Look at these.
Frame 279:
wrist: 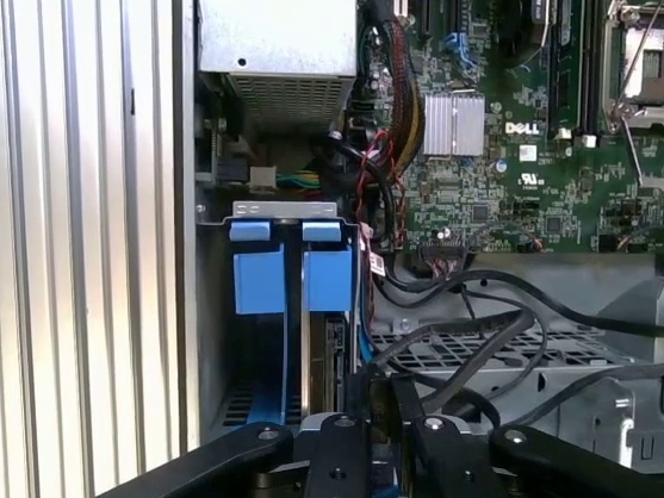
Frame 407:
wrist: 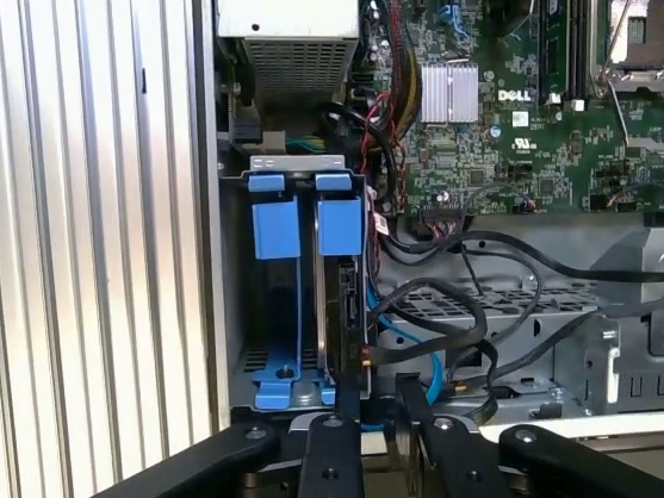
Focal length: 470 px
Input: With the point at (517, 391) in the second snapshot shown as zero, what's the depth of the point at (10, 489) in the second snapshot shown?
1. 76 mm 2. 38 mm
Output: 1. 76 mm
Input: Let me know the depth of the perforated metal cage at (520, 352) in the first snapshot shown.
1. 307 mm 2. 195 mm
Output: 1. 307 mm
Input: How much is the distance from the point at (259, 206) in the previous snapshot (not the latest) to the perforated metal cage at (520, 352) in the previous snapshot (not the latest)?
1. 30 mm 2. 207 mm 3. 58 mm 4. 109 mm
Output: 2. 207 mm
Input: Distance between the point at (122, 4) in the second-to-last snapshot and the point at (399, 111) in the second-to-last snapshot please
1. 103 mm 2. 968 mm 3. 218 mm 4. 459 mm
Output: 3. 218 mm
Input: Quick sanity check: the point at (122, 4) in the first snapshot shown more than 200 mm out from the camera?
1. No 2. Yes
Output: 2. Yes
